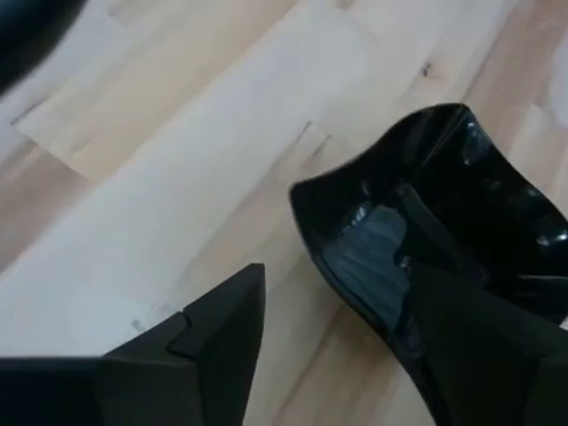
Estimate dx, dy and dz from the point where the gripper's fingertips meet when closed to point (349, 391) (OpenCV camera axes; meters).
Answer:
(0.006, 0.041, 0.020)

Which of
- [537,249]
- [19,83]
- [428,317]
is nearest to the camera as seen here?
[428,317]

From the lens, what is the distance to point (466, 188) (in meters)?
0.13

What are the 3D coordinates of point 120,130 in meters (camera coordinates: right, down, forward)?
(-0.062, -0.031, 0.148)

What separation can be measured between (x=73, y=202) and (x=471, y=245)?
139mm

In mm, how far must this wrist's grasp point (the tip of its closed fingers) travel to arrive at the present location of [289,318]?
34

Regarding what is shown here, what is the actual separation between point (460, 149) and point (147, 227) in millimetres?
113

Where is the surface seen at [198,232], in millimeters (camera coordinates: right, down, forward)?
(-31, 7, 139)

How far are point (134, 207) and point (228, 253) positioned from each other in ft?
0.12

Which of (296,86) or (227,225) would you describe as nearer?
(227,225)

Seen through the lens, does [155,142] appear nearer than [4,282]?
No

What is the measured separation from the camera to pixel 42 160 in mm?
139

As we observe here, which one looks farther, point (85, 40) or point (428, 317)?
point (85, 40)

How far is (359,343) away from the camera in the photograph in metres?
0.14

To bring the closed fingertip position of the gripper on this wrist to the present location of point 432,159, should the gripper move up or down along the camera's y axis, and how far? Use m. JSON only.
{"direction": "up", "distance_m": 0.039}

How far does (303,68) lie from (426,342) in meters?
0.13

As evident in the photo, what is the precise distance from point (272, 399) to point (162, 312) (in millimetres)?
46

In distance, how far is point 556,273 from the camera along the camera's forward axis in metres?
0.12

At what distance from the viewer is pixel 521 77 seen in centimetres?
20.3

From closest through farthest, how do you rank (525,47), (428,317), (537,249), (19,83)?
(428,317) < (537,249) < (19,83) < (525,47)

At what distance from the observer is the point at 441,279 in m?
0.09

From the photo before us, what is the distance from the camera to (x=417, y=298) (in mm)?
99

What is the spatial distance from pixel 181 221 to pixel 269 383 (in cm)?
6.3

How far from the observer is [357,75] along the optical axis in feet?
0.59

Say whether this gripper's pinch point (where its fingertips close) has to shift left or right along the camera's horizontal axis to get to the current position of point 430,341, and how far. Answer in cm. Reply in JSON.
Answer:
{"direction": "right", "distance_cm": 1.9}

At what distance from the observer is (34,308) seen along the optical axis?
0.12 m

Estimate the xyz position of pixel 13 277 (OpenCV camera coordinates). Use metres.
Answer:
(-0.084, 0.020, 0.123)
